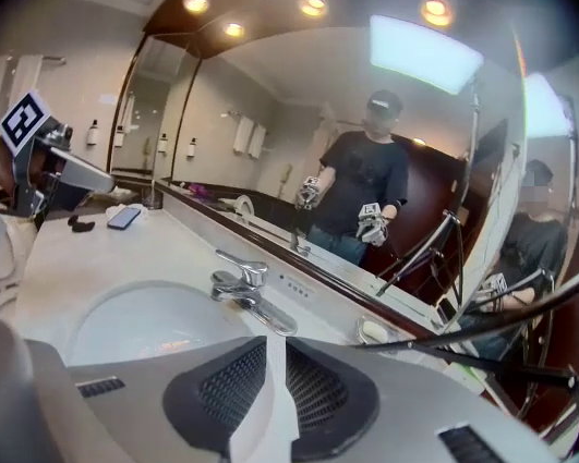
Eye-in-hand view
Point (323, 281) appears at a camera distance of 37.5 cm.
Of point (403, 231) and point (244, 236), the more distant from the viewpoint is point (403, 231).
The distance between the lens and point (359, 278) is 73.6 cm.
Seen from the camera, point (195, 120) lies at a depth of 116.1 cm.
The vector from point (292, 196) to point (334, 151) has a length of 100.8 cm.
Out of point (334, 151) and point (292, 196), closest to the camera is point (334, 151).
As the crow flies, point (195, 120) to point (244, 236) is 135.7 cm.
